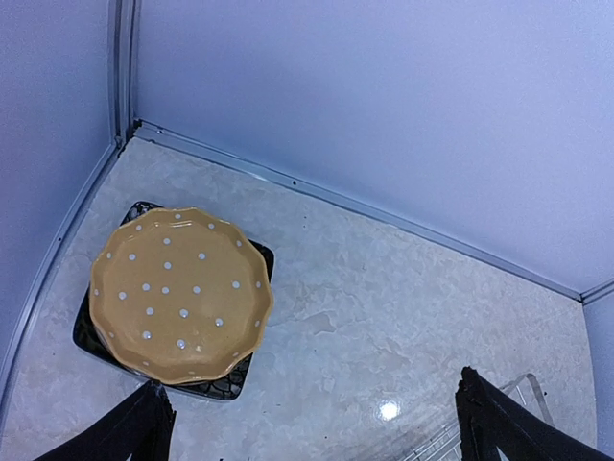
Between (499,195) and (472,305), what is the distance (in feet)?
0.641

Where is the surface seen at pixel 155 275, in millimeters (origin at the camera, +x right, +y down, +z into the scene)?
(-163, 47, 336)

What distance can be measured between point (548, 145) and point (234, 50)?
458 millimetres

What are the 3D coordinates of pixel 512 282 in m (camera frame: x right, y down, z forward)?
(0.426, 0.108, 0.613)

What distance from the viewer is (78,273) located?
13.11 inches

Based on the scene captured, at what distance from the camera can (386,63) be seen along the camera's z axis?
363 mm

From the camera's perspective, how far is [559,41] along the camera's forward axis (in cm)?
28.0

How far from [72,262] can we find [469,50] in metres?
0.529

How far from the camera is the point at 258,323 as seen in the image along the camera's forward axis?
1.126 feet

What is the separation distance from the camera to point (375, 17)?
0.317 meters

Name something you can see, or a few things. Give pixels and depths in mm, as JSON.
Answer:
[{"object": "wall", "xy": [125, 125], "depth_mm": 453}, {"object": "black square plate", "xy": [219, 386], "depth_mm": 315}, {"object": "orange-dotted plate", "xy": [178, 293], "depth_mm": 336}]

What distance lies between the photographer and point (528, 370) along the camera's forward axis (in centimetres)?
51.3

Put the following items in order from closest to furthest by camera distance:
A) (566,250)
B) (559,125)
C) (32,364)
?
(32,364) < (559,125) < (566,250)

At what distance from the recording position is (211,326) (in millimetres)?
332

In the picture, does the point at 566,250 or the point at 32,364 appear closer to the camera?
the point at 32,364

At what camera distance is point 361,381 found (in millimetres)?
398

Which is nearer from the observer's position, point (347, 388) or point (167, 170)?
point (347, 388)

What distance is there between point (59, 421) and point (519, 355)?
2.340 feet
